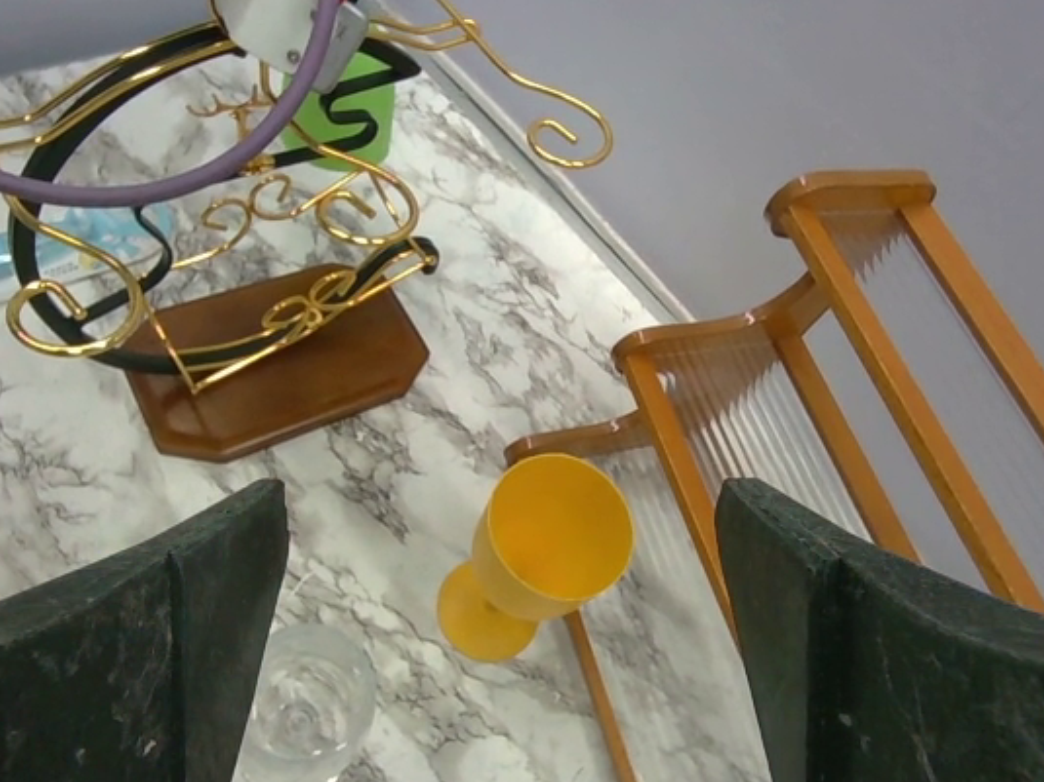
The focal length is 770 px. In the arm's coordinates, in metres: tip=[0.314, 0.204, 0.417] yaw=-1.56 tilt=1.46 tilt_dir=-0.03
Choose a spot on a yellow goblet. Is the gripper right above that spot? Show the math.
Yellow goblet: at (539, 554)
Spot straight below the gripper: (369, 721)
Gap right in the image ~ 0.099 m
Gap up in the image ~ 0.111 m
Image right, in the arm's axes = (cos(yaw), sin(yaw)) = (cos(-1.56), sin(-1.56)) = (0.011, -1.000)
Image up, in the arm's axes = (-sin(yaw), cos(yaw)) = (1.000, 0.011)
Move = gap right * image right + gap up * image up = 0.099 * (0.011, -1.000) + 0.111 * (1.000, 0.011) = (0.112, -0.098) m
Goal = tip + move = (0.314, 0.204) + (0.112, -0.098) = (0.426, 0.106) m
Length of the move = sqrt(0.112**2 + (-0.098)**2) = 0.149 m
Lined up (within 0.02 m)? 0.149 >= 0.02, so no
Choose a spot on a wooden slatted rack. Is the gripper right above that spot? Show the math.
Wooden slatted rack: at (857, 461)
Spot straight below the gripper: (369, 721)
Gap right in the image ~ 0.298 m
Gap up in the image ~ 0.169 m
Image right, in the arm's axes = (cos(yaw), sin(yaw)) = (cos(-1.56), sin(-1.56)) = (0.011, -1.000)
Image up, in the arm's axes = (-sin(yaw), cos(yaw)) = (1.000, 0.011)
Move = gap right * image right + gap up * image up = 0.298 * (0.011, -1.000) + 0.169 * (1.000, 0.011) = (0.172, -0.296) m
Goal = tip + move = (0.314, 0.204) + (0.172, -0.296) = (0.486, -0.092) m
Length of the move = sqrt(0.172**2 + (-0.296)**2) = 0.342 m
Lined up (within 0.02 m)? 0.342 >= 0.02, so no
